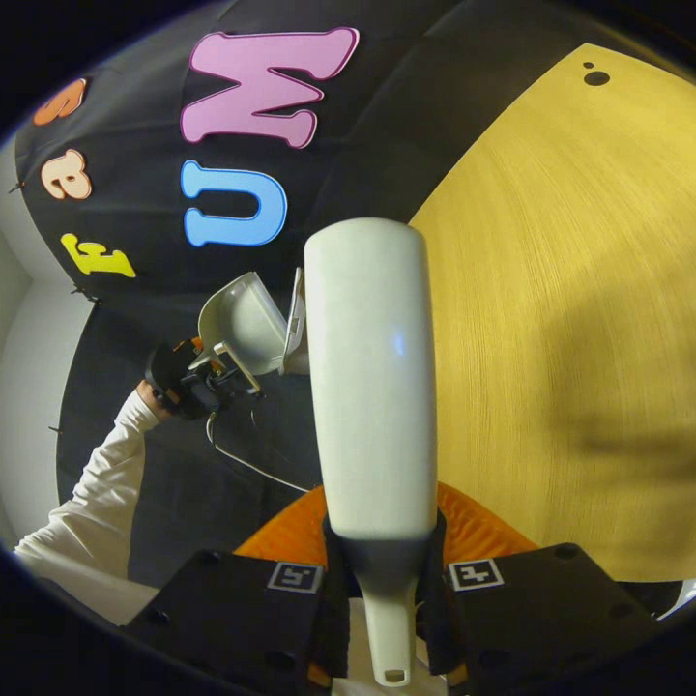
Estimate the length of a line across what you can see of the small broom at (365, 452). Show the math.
Actual size ≈ 3.5 cm
Opposite edges: (320, 455), (436, 448)
Apparent size = sqrt((436 - 320)^2 + (455 - 448)^2) = 116 px
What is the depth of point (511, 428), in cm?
32.0
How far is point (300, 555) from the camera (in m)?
0.076
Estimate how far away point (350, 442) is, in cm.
8.4
